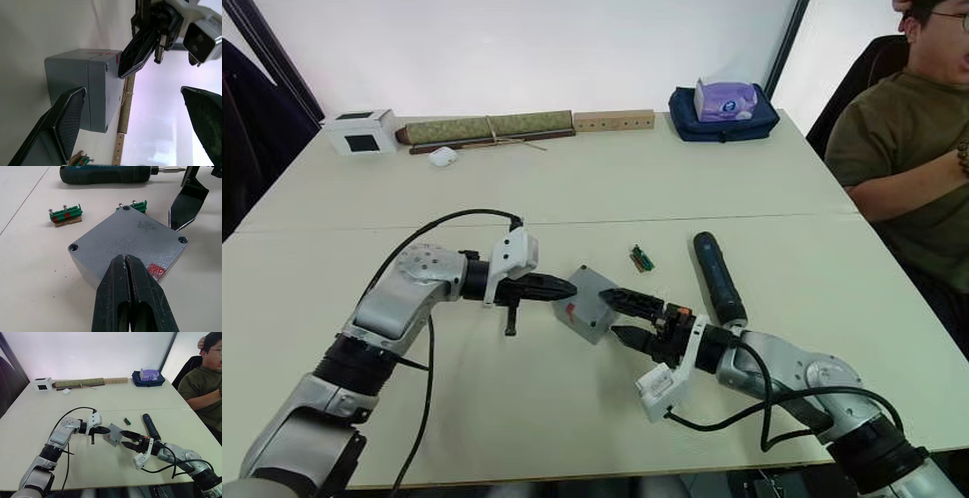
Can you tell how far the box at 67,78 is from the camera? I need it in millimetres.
approximately 105 millimetres

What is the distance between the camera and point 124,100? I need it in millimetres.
approximately 645 millimetres

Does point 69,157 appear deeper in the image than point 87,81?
no

